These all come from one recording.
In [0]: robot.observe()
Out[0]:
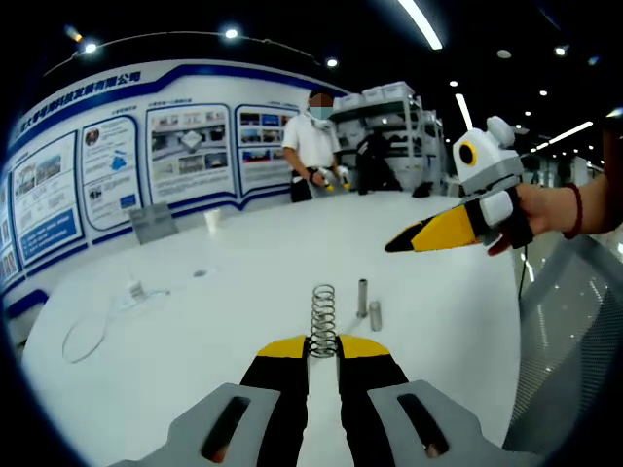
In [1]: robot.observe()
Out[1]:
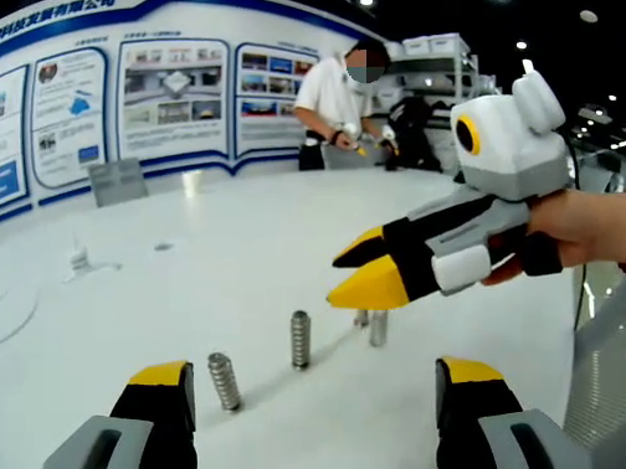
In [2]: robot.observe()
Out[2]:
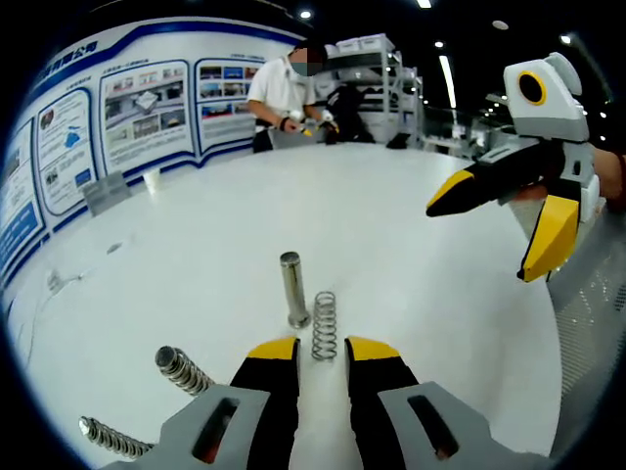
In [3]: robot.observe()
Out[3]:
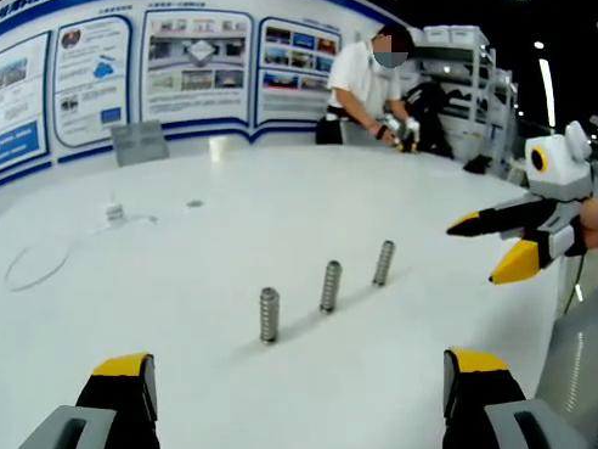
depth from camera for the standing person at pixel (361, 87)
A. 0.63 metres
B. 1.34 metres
B.

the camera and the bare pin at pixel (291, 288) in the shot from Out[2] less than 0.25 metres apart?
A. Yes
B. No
A.

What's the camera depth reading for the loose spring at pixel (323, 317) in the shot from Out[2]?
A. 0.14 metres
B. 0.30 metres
A.

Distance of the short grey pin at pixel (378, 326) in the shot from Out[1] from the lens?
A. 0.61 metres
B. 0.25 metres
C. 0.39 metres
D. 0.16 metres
B.

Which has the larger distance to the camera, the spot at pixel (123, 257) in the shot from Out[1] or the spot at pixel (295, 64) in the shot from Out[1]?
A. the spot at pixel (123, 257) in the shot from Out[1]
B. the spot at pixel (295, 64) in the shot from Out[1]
B.

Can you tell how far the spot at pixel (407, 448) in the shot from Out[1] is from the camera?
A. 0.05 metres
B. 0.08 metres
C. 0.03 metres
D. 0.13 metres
D.

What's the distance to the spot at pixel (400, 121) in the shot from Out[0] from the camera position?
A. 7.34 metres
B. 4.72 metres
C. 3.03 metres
C.

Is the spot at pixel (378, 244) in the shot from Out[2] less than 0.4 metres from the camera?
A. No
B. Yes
B.

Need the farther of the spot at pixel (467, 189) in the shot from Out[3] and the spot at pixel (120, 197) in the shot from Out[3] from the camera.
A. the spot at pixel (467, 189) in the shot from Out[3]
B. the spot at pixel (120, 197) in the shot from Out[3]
A.

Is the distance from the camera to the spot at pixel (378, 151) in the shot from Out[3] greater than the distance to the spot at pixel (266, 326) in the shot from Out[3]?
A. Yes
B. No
A.

